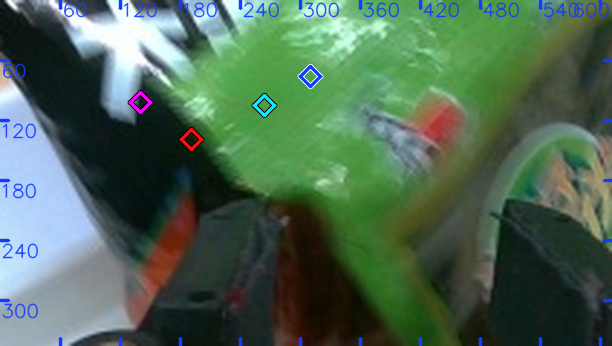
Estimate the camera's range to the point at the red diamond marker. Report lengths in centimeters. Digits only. 11.4
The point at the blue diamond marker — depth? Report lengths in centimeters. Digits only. 11.3
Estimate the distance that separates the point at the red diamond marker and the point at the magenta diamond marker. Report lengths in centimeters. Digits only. 1.1
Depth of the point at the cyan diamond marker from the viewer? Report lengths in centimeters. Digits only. 11.0
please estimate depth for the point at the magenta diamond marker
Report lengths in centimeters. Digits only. 11.3
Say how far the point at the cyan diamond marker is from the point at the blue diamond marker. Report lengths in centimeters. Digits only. 1.0
